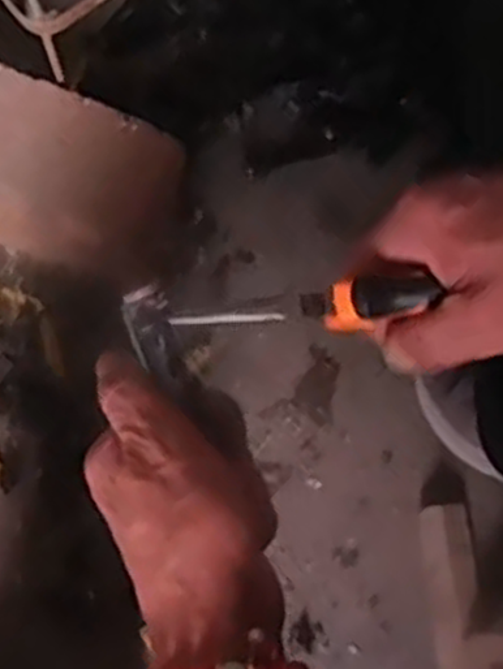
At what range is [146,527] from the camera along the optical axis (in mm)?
325

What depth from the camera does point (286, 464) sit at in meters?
0.79

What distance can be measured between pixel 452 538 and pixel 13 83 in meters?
0.50

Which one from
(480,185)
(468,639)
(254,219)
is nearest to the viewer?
(480,185)

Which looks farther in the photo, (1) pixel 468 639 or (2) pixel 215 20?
(2) pixel 215 20

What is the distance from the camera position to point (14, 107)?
77.3cm

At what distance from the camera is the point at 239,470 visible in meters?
0.36

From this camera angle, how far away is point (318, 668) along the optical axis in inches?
29.32

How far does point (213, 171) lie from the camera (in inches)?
33.41

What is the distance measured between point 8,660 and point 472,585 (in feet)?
1.20

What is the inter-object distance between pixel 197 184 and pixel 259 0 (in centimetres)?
18.1

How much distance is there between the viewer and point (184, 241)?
83.3 centimetres

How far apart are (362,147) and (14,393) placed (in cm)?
35.7

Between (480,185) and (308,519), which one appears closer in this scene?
(480,185)

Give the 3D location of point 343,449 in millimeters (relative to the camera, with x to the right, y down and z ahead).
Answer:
(74, 94, 795)

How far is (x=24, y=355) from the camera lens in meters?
0.82

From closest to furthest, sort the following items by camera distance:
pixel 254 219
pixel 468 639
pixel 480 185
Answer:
pixel 480 185, pixel 468 639, pixel 254 219

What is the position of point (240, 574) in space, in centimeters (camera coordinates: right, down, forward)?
(-0.4, 8.0, 32.2)

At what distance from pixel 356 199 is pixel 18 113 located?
0.946 ft

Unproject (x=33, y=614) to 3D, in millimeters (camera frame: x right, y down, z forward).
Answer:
(-176, 226, 774)

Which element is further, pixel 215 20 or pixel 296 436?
pixel 215 20

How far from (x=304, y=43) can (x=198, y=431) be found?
589mm

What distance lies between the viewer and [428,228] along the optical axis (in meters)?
0.35
